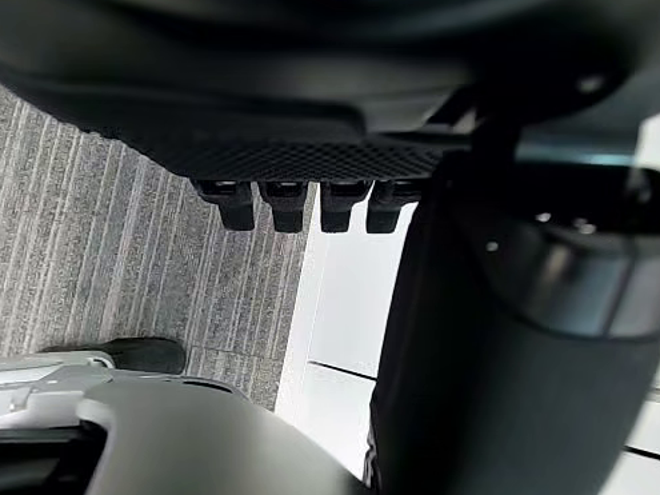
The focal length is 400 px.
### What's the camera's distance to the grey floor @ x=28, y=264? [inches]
19.6 inches

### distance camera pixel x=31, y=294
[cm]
49.4 centimetres

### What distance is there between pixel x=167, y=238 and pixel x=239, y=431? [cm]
56.2 centimetres

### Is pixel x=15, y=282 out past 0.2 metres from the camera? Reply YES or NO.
YES

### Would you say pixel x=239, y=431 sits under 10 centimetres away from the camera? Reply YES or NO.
YES

